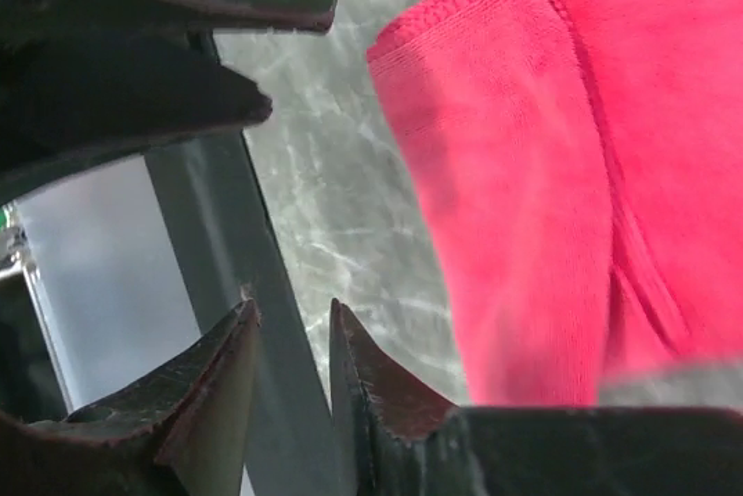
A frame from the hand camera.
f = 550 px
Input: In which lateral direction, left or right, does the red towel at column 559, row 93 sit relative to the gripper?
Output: Should be right.
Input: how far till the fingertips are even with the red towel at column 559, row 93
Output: Estimated 75 millimeters.
